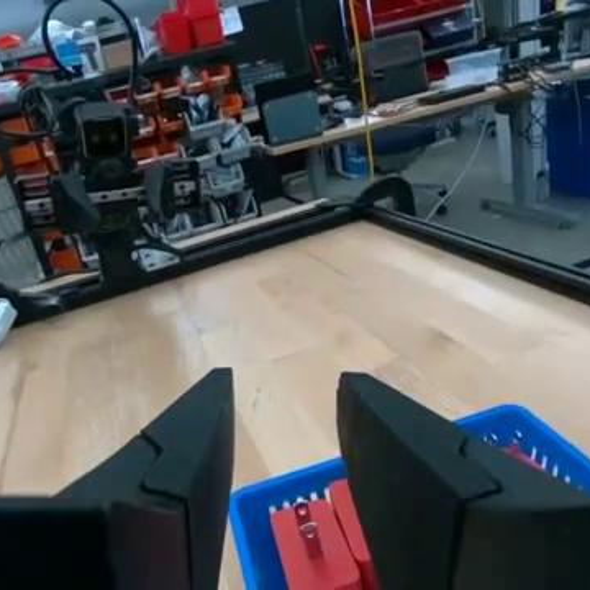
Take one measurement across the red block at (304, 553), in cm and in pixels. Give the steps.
True size ≈ 2.8 cm
Edges: (280, 560), (347, 542)
Apparent size = √((347 − 280)² + (560 − 542)²) = 69 px
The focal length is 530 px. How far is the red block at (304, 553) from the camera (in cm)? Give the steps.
Distance = focal length × true size / apparent size = 530 × 2.8 / 69 = 21.5 cm
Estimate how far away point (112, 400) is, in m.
0.477
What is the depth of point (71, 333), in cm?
65.6
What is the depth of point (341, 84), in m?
3.126
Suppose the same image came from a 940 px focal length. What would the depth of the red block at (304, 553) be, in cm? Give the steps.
Distance = focal length × true size / apparent size = 940 × 2.8 / 69 = 38.1 cm
